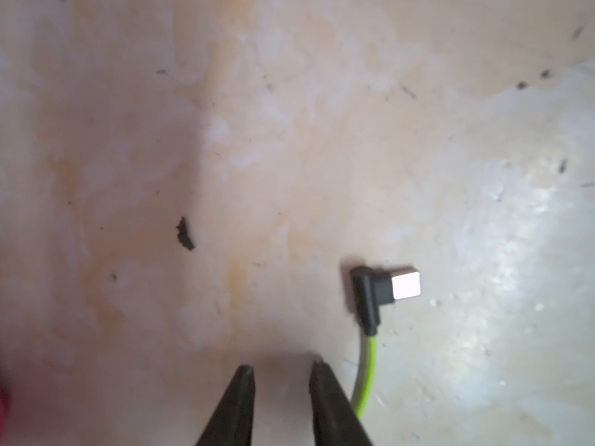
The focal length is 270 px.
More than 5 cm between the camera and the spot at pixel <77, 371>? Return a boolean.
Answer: True
